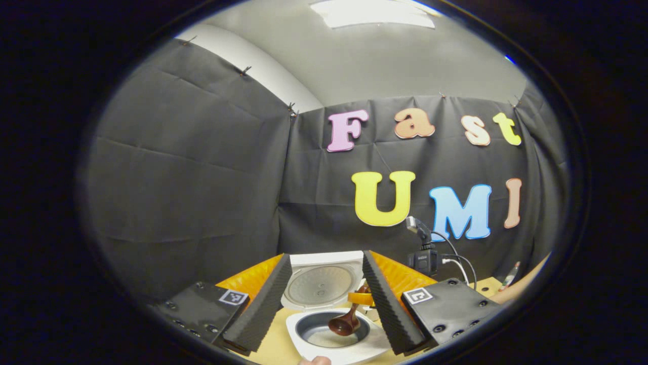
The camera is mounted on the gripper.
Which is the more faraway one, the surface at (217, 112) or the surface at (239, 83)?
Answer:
the surface at (239, 83)
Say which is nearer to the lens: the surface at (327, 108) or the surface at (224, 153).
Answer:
the surface at (224, 153)
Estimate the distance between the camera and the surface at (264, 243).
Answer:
0.888 meters
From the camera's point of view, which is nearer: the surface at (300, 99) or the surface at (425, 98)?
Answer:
the surface at (425, 98)
